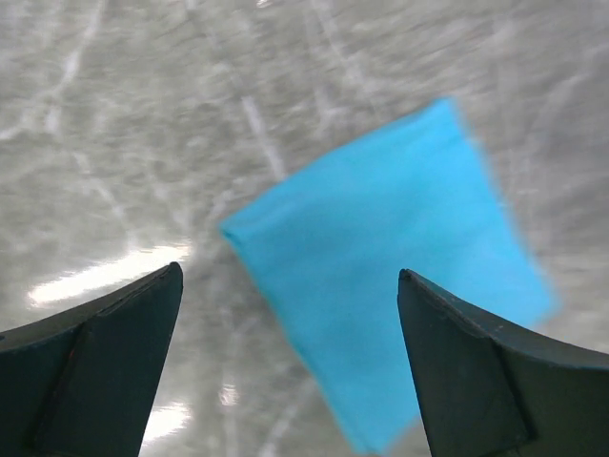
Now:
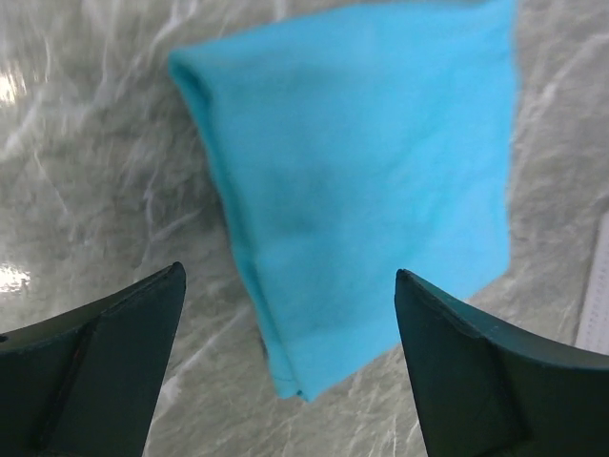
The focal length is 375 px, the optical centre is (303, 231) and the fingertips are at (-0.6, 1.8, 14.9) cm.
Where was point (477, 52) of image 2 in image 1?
[433, 144]
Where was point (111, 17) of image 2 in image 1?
[184, 216]
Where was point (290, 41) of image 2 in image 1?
[288, 192]
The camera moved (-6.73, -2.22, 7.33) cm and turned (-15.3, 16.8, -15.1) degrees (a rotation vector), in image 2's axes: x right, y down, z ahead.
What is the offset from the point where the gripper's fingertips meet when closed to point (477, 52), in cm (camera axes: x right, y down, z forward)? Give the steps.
Match in image 1: (433, 144)
Lens distortion: small
Without the rotation = (433, 144) rotated by (15.3, -16.8, 15.1) degrees = (357, 64)
Disparity in x = 357 - 477 = -120 px
Pixels from centre = 357 - 303 = 54 px
Depth = (focal length * move right - pixels from centre * move ahead) / disparity = (375 * (-6.73) - 54 * 7.33) / (-120) = (-2523.75 - 395.82) / (-120) = -2919.57 / (-120) = 24.3 cm
Right of the camera ≈ 11.4 cm
Down from the camera ≈ -11.7 cm
From the fingertips = (right, down, depth) - fingertips = (11.4, -11.7, 24.3) - (-0.6, 1.8, 14.9) = (12.0, -13.5, 9.4) cm
Between the fingers? no
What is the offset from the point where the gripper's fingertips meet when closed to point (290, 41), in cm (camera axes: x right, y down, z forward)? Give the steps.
Match in image 1: (288, 192)
Lens distortion: small
Without the rotation = (288, 192) rotated by (15.3, -16.8, 15.1) degrees = (196, 62)
Disparity in x = 196 - 290 = -94 px
Pixels from centre = 196 - 303 = -107 px
Depth = (focal length * move right - pixels from centre * move ahead) / disparity = (375 * (-6.73) - (-107) * 7.33) / (-94) = (-2523.75 - (-784.31)) / (-94) = -1739.44 / (-94) = 18.5 cm
Right of the camera = (x - centre x) * depth / focal length = (290 - 303) * 18.5 / 375 = -0.6 cm
Down from the camera = (y - centre y) * depth / focal length = (41 - 231) * 18.5 / 375 = -9.4 cm
From the fingertips = (right, down, depth) - fingertips = (-0.6, -9.4, 18.5) - (-0.6, 1.8, 14.9) = (0.0, -11.2, 3.6) cm
Between the fingers? no
